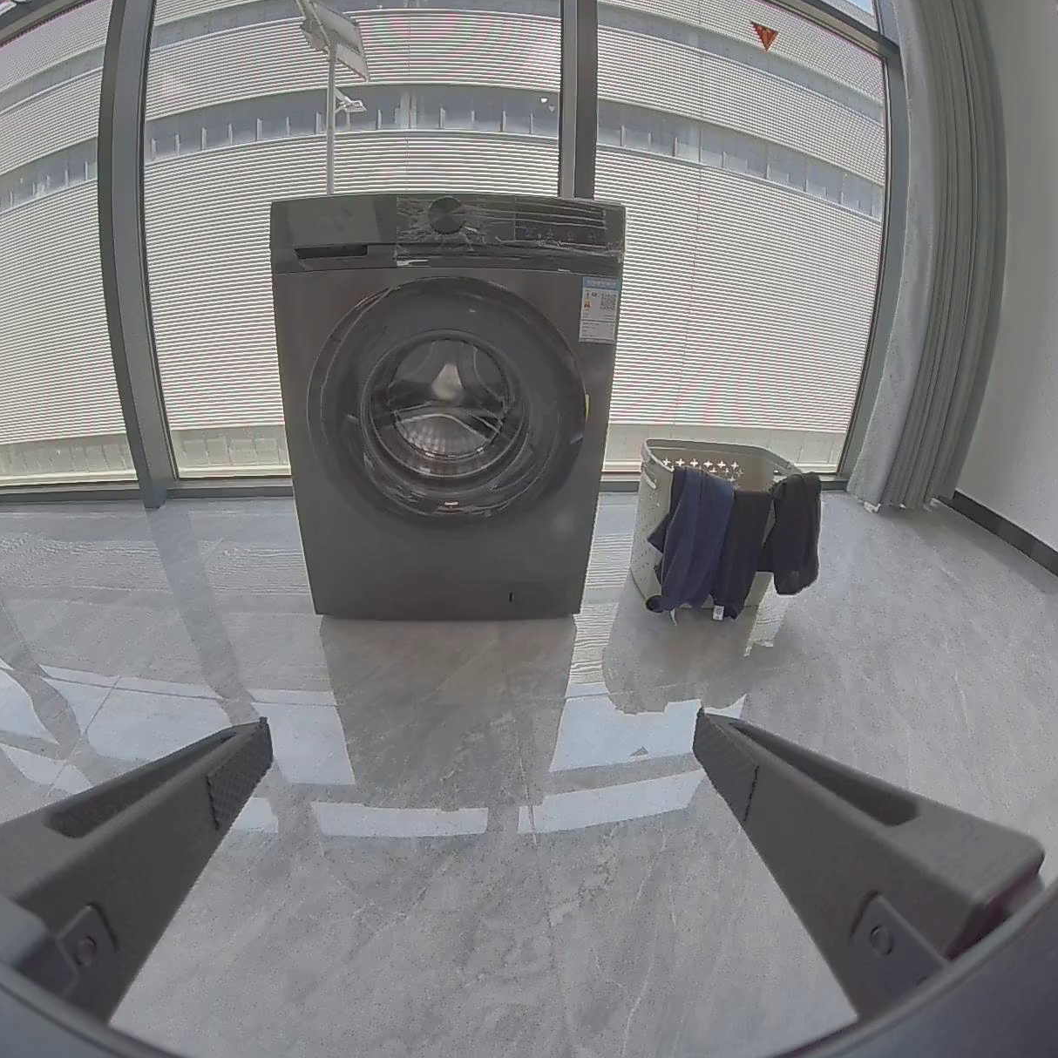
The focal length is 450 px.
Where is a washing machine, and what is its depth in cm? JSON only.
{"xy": [447, 330], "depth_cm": 71.6}
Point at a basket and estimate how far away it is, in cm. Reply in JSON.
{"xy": [755, 470], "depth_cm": 107.4}
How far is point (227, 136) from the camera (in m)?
1.097
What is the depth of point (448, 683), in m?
0.813
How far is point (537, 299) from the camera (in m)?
0.697
